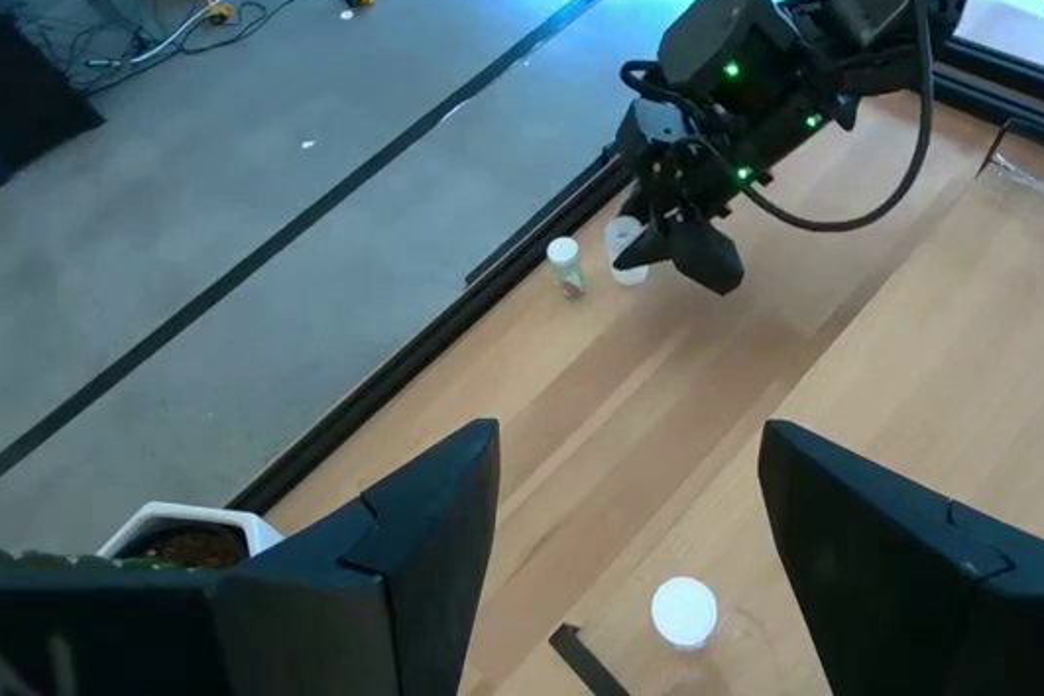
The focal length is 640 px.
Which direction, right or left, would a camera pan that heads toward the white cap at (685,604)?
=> right
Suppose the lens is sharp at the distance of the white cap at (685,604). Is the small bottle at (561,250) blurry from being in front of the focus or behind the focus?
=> behind the focus
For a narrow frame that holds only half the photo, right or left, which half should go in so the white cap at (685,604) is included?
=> right
